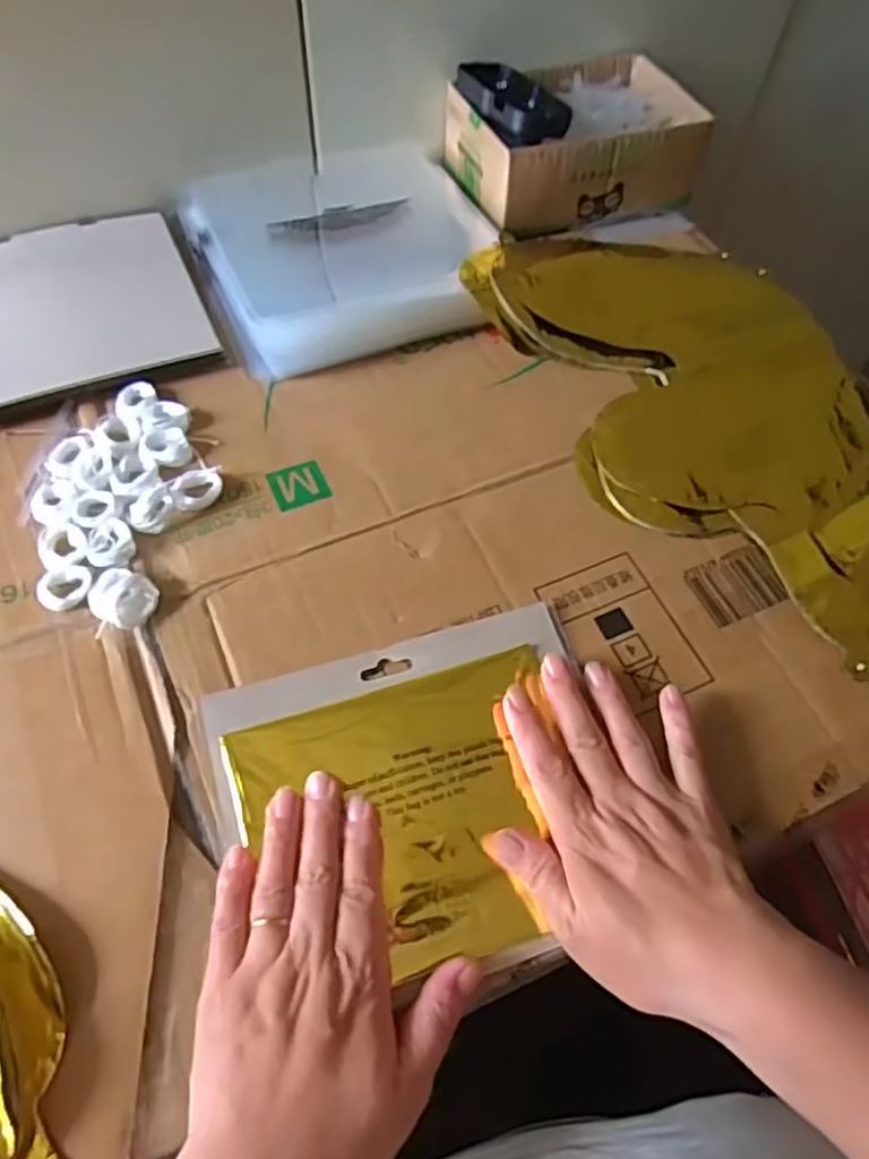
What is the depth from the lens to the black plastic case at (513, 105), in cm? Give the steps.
Opposite edges: (459, 65), (561, 139)
True span across the view ~ 9.7 cm
Span in the image = sqrt((561 - 459)**2 + (139 - 65)**2) = 126 px
Focal length ~ 740 px
Distance = focal length * true span / span in the image = 740 * 9.7 / 126 = 57.0 cm
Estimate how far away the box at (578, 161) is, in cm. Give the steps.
Opposite edges: (442, 163), (713, 115)
True span across the view ~ 23.4 cm
Span in the image = sqrt((713 - 442)**2 + (163 - 115)**2) = 275 px
Distance = focal length * true span / span in the image = 740 * 23.4 / 275 = 63.0 cm
